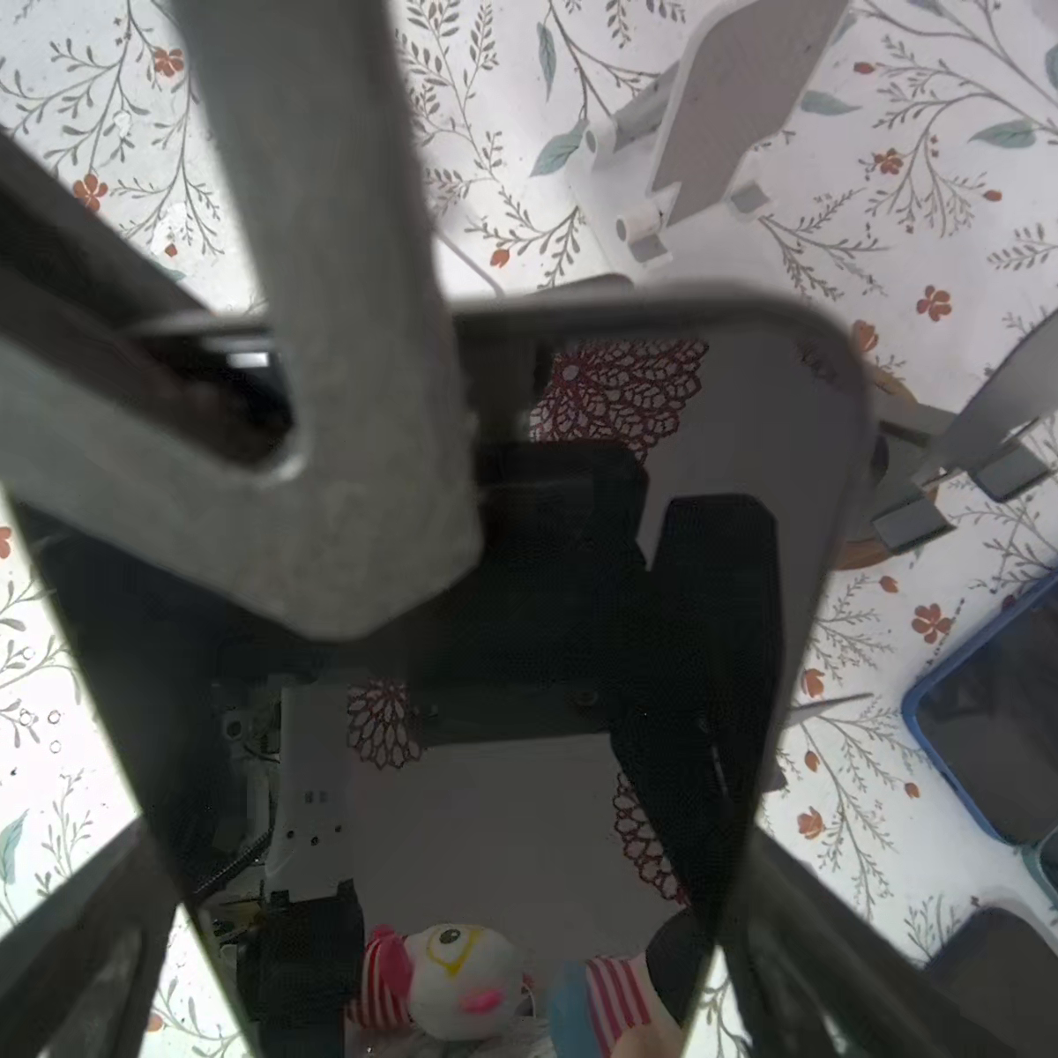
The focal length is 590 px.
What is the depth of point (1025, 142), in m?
0.295
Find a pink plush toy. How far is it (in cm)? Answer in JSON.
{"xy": [443, 979], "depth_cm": 8.6}
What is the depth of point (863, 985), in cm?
6.2
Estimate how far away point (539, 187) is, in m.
0.291
